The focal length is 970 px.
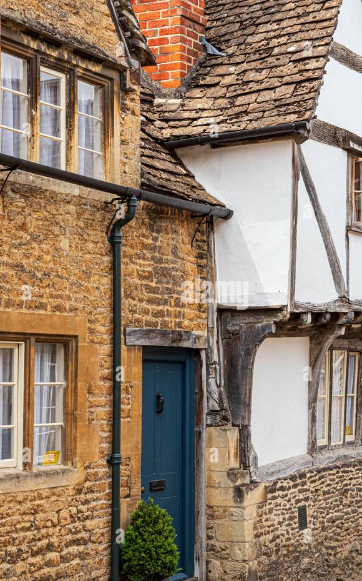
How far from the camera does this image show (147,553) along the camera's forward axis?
8833mm

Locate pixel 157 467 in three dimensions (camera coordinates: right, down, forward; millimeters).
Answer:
(-244, 1843, 10116)

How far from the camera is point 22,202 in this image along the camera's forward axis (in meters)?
8.11

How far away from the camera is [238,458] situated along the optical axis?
1056cm

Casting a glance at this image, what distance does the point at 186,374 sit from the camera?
10.6 meters

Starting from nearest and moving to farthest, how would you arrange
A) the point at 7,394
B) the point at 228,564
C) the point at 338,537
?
the point at 7,394
the point at 228,564
the point at 338,537

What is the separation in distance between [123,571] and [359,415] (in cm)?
522

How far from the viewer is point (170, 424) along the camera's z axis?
34.0 feet

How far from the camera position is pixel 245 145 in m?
10.7

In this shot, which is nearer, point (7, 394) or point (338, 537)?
point (7, 394)

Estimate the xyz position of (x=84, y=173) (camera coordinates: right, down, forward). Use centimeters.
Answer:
(-89, -107, 905)

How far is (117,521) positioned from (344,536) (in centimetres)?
456

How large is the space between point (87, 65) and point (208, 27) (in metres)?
3.67

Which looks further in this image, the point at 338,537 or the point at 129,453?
the point at 338,537

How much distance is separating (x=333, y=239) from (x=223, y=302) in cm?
163

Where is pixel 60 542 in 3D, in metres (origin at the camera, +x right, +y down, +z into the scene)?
(-1.03, 2.17, 8.36)

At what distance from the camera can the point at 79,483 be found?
863cm

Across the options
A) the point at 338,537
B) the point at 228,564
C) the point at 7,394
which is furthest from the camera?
the point at 338,537

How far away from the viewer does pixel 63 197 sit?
8.56 metres

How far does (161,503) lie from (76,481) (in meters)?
1.80

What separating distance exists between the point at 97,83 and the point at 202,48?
9.96ft

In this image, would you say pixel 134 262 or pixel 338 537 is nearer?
pixel 134 262

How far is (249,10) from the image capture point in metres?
12.1
